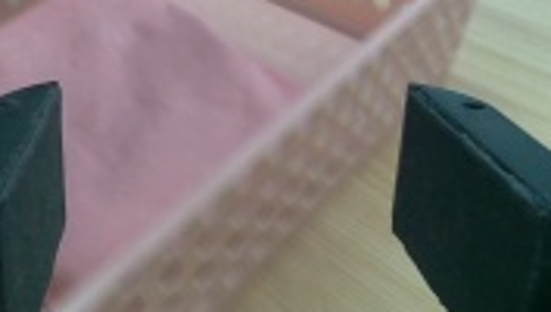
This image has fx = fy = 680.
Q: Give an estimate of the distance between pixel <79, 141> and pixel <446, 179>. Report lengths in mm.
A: 208 mm.
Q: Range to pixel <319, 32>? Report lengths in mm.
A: 361 mm.
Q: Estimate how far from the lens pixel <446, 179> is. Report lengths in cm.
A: 9 cm.
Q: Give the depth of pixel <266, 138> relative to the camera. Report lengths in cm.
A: 18 cm.
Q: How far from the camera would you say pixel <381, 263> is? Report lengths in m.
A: 0.26 m.
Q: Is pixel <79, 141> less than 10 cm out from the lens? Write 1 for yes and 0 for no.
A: 0
